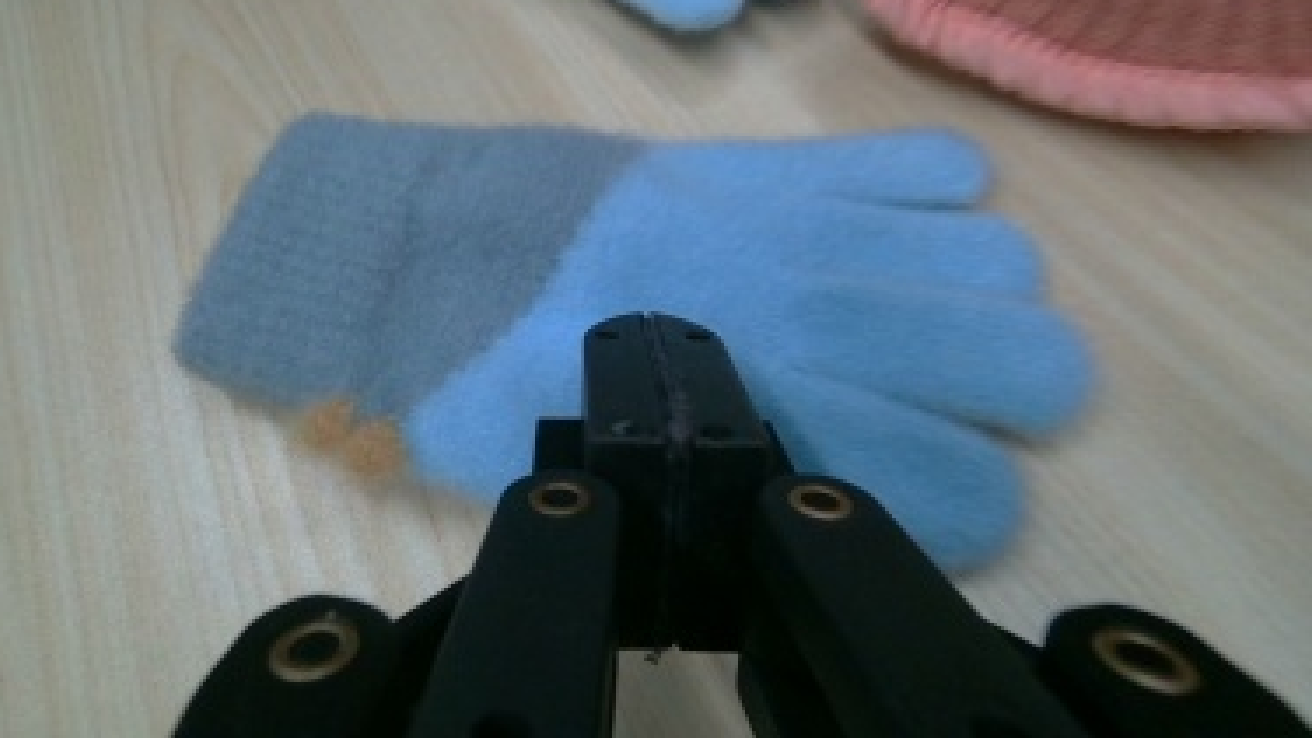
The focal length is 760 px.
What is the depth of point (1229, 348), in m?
0.114
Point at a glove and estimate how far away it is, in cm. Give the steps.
Position in the image: (432, 246)
Opposite edges: (220, 240), (1089, 372)
Span in the image = √((1089 - 220)² + (372 - 240)²) = 879 px
Real span ≈ 13.7 cm
Depth = focal length · real span / span in the image = 760 · 13.7 / 879 = 11.8 cm
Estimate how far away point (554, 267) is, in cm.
12.0
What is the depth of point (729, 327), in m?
0.115
